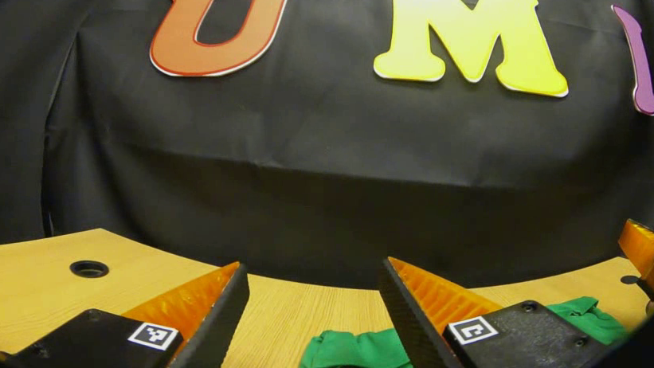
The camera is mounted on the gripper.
- the spot at pixel [393, 222] distance from lens: 35.2 cm
- lens-to-spot at pixel [178, 19] distance: 34.0 cm
- measured depth of the spot at pixel [444, 146]: 32.2 cm
- the spot at pixel [439, 227] z distance from camera: 34.6 cm
- the spot at pixel [363, 95] ↔ the spot at pixel [393, 222] distance: 20.7 cm
- the spot at pixel [428, 75]–the spot at pixel [501, 227] distance: 29.0 cm
- Distance (the spot at pixel [444, 146], the spot at pixel [178, 19]): 55.5 cm
- the spot at pixel [363, 95] distance to camera: 32.6 cm
